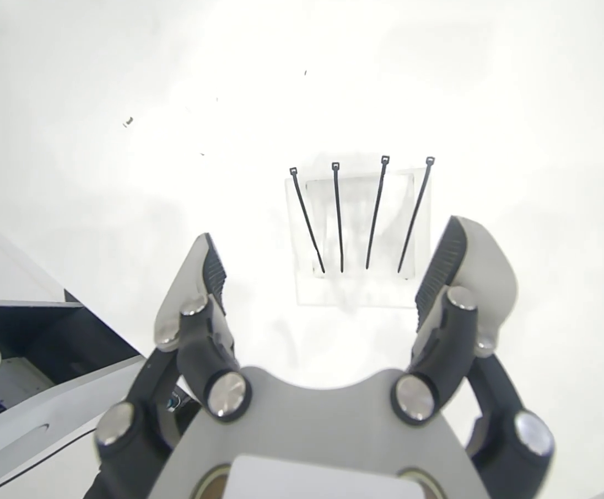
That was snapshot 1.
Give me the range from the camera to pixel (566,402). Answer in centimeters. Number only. 19.6
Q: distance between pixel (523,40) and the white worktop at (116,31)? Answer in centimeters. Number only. 31.5
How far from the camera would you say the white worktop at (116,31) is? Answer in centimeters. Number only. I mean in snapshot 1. 20.4
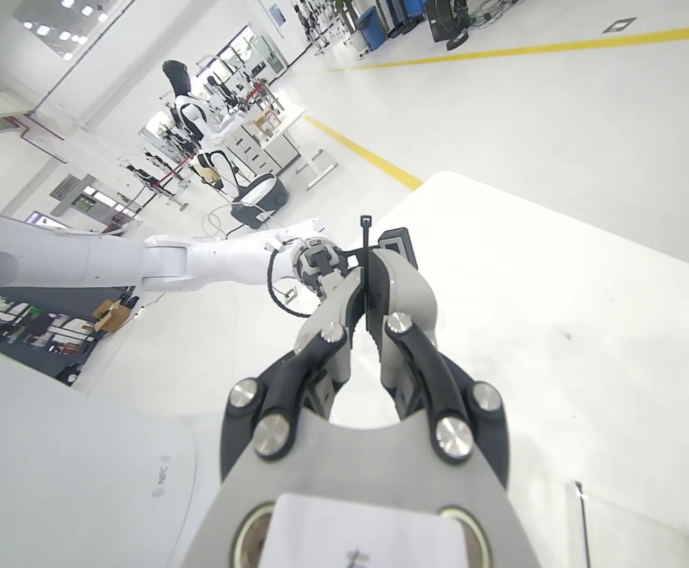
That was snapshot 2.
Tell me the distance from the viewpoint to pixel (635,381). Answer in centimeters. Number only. 30.3
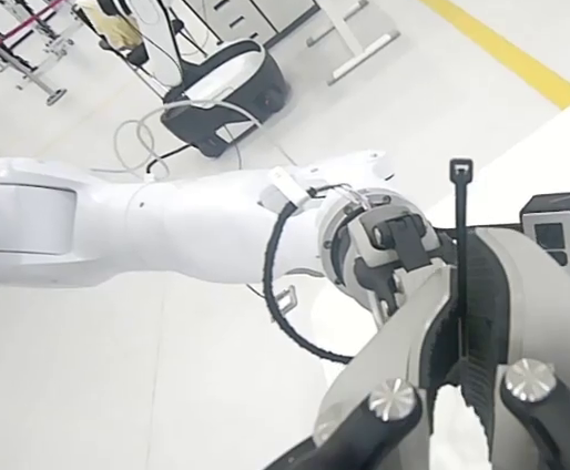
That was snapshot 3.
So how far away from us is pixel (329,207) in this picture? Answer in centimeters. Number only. 33.9
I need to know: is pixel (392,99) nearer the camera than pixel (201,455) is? no
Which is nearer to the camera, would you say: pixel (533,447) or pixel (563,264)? pixel (533,447)
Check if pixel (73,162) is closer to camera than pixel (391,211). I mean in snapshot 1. no
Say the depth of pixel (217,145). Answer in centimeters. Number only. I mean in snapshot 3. 316.8
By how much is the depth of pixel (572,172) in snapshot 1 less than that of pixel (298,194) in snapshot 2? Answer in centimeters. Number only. 270.8
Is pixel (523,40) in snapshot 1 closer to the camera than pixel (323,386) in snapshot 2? no
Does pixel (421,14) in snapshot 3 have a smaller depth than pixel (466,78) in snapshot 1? no
